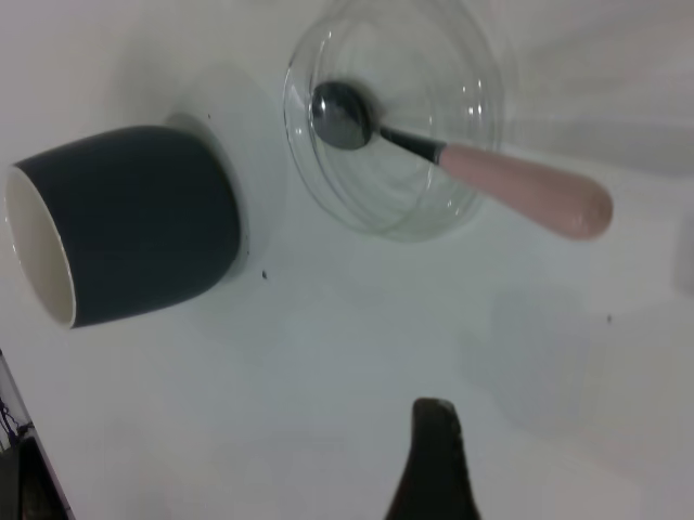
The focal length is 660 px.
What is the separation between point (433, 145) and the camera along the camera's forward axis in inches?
8.29

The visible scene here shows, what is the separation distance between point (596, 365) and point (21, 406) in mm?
1223

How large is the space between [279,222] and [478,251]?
4.47 inches

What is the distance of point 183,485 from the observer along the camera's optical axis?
51.9cm

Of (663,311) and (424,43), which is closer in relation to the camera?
(663,311)

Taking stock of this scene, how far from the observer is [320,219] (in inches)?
11.36

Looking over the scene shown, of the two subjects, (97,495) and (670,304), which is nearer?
(670,304)

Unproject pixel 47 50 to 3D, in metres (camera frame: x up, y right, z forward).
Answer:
(0.145, -0.197, 0.446)

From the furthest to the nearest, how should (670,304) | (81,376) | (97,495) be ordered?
1. (97,495)
2. (81,376)
3. (670,304)

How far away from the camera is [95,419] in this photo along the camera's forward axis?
63.8cm

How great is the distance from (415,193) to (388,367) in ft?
0.273

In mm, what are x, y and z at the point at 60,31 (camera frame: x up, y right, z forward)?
(149, -178, 422)

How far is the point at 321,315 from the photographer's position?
31.0 cm

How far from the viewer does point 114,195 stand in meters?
0.291

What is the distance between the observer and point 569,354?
216mm

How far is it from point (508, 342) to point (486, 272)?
26 mm

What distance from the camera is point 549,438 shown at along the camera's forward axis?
23.3 cm

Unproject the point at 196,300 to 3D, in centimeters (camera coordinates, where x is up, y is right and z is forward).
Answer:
(-2.1, -8.8, 40.2)

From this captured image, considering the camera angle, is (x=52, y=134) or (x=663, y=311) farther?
(x=52, y=134)

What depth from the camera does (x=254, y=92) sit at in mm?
295

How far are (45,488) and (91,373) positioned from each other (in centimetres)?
76.0

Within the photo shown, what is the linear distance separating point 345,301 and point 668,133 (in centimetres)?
15.5

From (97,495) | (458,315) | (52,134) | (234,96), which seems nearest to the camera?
(458,315)
